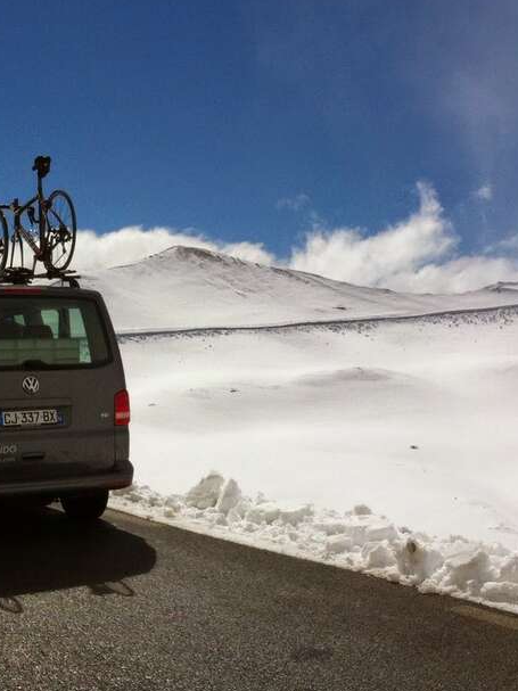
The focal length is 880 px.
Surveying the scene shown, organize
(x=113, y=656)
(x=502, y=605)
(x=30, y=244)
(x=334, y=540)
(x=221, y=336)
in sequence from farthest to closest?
(x=221, y=336) > (x=30, y=244) > (x=334, y=540) > (x=502, y=605) > (x=113, y=656)

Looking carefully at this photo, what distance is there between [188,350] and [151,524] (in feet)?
107

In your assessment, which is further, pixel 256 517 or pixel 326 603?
pixel 256 517

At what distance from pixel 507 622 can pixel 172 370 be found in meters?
31.0

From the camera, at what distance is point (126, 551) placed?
6.75 metres

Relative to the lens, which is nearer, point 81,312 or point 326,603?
point 326,603

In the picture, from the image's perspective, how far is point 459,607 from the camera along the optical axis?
17.6ft

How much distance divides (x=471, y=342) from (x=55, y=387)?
1580 inches

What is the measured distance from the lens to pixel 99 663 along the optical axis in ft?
14.4

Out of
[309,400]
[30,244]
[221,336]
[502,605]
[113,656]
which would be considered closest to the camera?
[113,656]

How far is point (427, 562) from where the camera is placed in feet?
19.7

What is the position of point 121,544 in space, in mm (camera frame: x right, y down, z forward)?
(-1093, 1580, 6981)

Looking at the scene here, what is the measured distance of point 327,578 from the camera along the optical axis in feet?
19.7

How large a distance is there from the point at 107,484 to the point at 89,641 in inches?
89.1

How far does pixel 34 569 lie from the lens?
20.2 feet

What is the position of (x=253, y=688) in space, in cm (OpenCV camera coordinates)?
(-3, 158, 409)

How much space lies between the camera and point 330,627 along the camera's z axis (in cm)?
496

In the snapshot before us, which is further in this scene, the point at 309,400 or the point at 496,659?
the point at 309,400

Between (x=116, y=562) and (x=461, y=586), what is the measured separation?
243cm

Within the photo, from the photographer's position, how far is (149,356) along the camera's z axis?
38803mm

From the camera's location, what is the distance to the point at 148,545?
22.8ft

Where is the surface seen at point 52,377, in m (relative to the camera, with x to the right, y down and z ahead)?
(-1.59, 0.25, 6.75)

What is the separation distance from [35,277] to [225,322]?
58.4 meters
